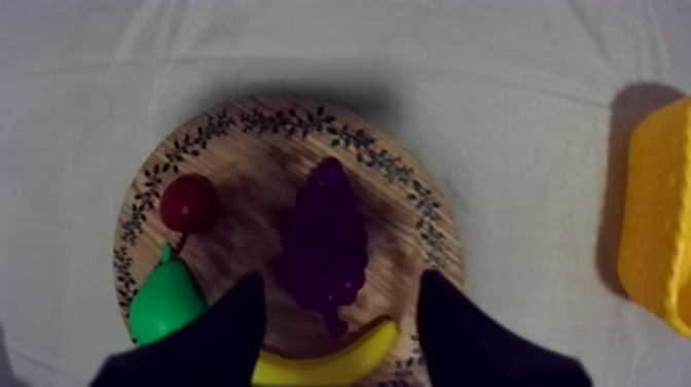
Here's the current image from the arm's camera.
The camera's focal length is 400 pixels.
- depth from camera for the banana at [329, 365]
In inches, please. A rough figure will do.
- about 12 inches
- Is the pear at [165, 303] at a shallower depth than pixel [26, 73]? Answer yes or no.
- yes
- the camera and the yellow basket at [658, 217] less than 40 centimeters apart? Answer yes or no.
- yes
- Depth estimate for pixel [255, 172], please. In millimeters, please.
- about 316 millimeters
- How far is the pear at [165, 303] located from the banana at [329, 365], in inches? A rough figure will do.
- about 5 inches
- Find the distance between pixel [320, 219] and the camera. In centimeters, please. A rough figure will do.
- about 28 centimeters
